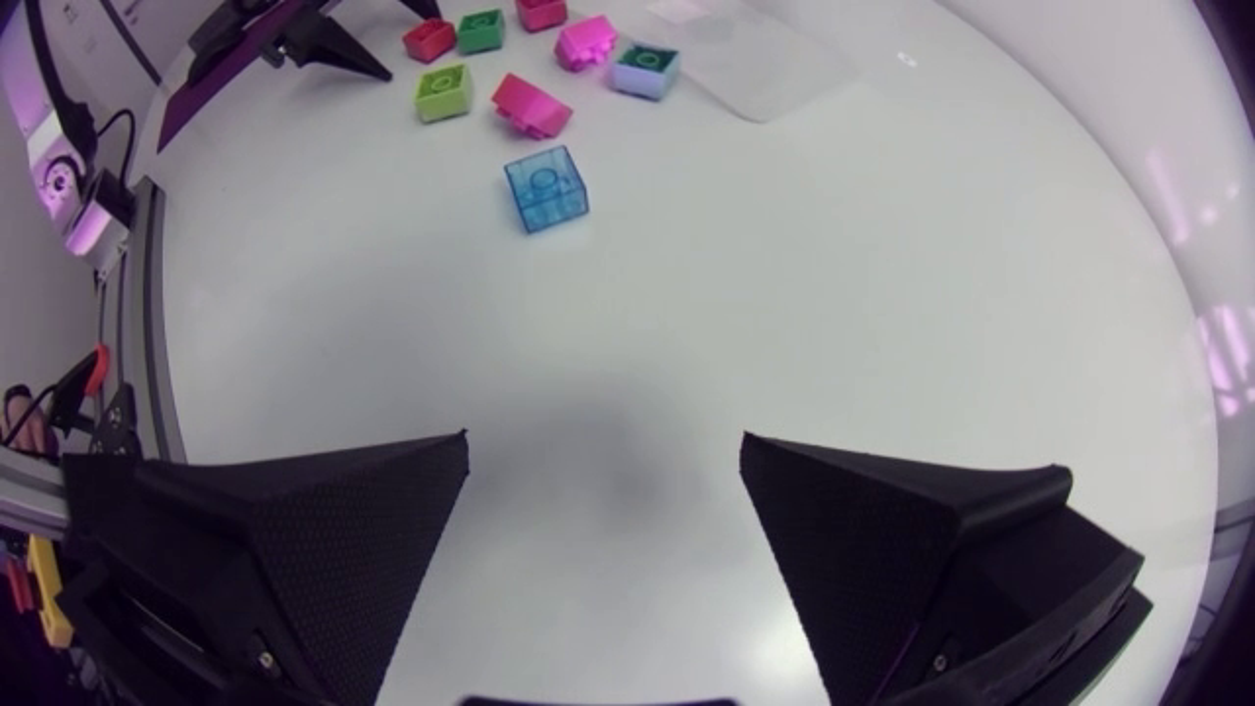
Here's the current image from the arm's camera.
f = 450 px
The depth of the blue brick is 7.8 inches.
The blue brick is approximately 1.2 inches in width.
